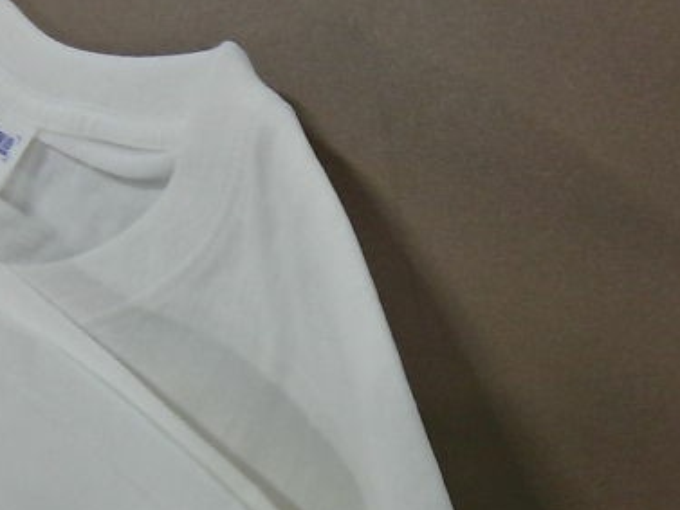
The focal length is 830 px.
**Question:** Depth reading at pixel x=42, y=54, in cm? Format: JSON
**Answer:** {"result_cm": 27.7}

**Question:** Checking: how far is pixel x=184, y=190 from pixel x=291, y=492, in cm? Format: JSON
**Answer:** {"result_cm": 9.2}

**Question:** Estimate the camera's range to pixel x=184, y=190. Measure in cm. Format: JSON
**Answer:** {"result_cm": 24.7}

**Question:** What distance separates pixel x=161, y=264 from the camera, in cm? Format: JSON
**Answer:** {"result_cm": 24.8}

**Question:** Which is closer: pixel x=291, y=492, pixel x=8, y=363? Format: JSON
**Answer:** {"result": "pixel x=291, y=492"}

